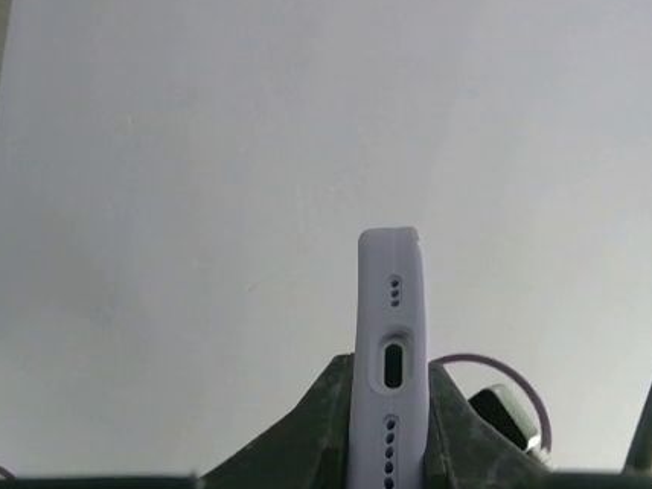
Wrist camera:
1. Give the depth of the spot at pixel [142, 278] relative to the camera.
The camera is 32.8in from the spot at pixel [142, 278].
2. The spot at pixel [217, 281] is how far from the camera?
Roughly 33.1in from the viewpoint.
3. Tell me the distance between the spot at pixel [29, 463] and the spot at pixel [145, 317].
I'd say 9.7in.
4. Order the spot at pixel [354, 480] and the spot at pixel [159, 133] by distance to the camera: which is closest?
The spot at pixel [354, 480] is closer.
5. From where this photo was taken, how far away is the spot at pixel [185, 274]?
Estimated at 33.0in.
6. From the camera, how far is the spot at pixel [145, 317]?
It's about 33.2in away.
